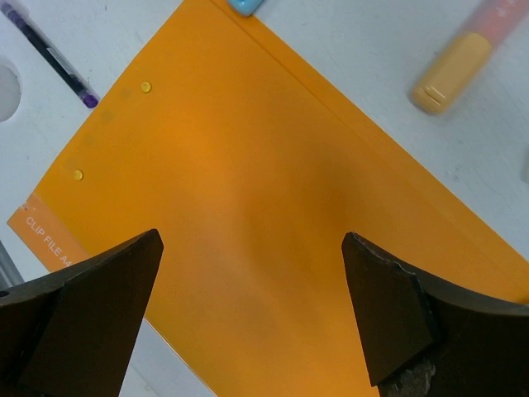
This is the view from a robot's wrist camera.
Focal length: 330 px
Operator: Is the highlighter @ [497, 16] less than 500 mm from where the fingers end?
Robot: yes
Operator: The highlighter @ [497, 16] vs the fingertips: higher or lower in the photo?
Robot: higher
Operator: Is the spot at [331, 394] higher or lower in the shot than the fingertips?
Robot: lower
